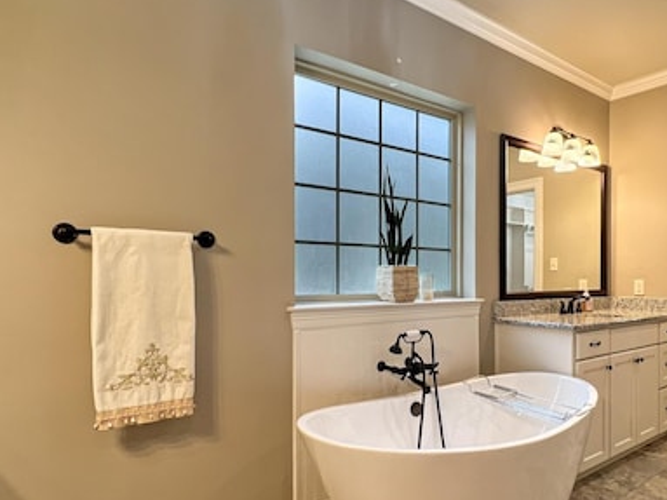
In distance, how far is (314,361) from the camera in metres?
2.10

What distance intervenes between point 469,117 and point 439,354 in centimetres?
141

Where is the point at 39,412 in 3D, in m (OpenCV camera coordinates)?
(-0.93, 0.53, 1.64)

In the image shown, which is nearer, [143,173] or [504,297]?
[143,173]

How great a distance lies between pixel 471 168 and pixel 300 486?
1.94 meters

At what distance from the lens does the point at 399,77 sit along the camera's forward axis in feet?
8.12

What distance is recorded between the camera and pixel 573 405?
6.64 feet

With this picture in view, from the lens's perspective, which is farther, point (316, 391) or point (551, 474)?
point (316, 391)

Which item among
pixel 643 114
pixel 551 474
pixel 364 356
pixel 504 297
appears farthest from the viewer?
pixel 643 114

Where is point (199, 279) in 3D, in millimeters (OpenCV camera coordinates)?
(-498, 125, 1920)

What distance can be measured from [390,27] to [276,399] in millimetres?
1884

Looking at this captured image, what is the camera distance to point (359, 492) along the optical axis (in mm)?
1477

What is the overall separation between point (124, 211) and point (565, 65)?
291 cm

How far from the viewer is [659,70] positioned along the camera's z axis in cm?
314

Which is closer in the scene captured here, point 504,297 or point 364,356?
point 364,356

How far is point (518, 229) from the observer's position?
2910 mm

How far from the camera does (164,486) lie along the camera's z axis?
1791mm

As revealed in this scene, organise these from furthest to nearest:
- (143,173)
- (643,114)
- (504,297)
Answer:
(643,114) > (504,297) > (143,173)

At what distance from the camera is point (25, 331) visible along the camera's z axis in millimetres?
1651

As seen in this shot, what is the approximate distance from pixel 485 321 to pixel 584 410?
1.04 metres

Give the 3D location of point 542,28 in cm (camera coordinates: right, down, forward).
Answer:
(126, -131, 278)

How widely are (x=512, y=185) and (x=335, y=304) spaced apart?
144cm

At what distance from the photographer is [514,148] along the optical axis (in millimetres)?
2909
